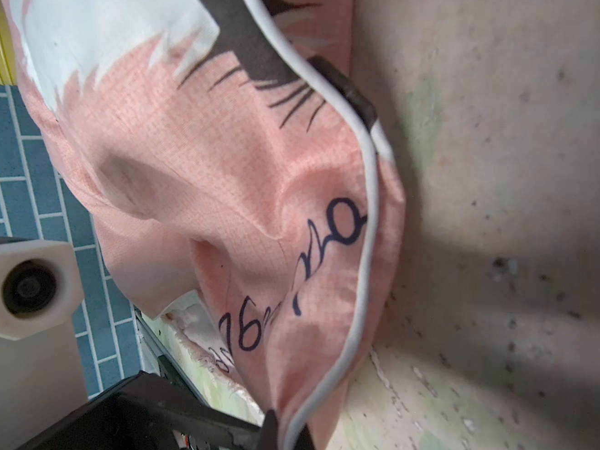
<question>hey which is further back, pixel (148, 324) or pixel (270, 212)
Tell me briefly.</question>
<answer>Probably pixel (148, 324).</answer>
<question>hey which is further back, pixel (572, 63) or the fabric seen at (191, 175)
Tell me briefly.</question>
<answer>Probably the fabric seen at (191, 175).</answer>
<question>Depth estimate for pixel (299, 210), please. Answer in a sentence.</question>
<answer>That's 4.0 inches.</answer>
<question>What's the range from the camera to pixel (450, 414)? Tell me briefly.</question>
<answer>Maybe 4.1 inches.</answer>
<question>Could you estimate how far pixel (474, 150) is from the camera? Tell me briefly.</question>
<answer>Roughly 3.5 inches from the viewpoint.</answer>
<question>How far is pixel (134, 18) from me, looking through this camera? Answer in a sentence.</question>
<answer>The camera is 3.4 inches from pixel (134, 18).</answer>
